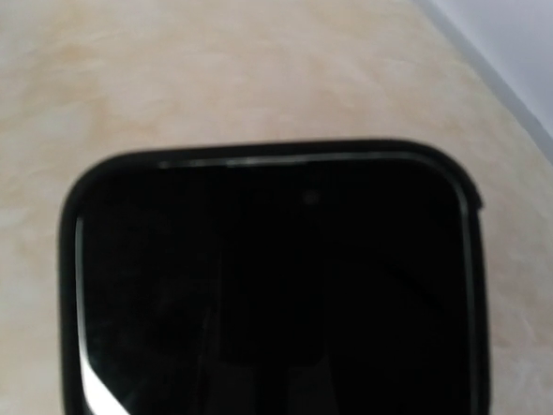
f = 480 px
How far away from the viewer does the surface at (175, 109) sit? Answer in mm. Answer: 247 millimeters
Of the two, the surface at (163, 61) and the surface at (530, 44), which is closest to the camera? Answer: The surface at (163, 61)
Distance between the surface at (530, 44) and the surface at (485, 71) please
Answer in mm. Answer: 41 millimeters
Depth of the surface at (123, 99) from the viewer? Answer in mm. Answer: 240 millimeters
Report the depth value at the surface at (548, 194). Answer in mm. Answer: 311 millimeters
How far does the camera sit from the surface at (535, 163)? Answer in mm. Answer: 315 millimeters
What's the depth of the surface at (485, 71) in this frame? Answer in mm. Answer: 333 millimeters
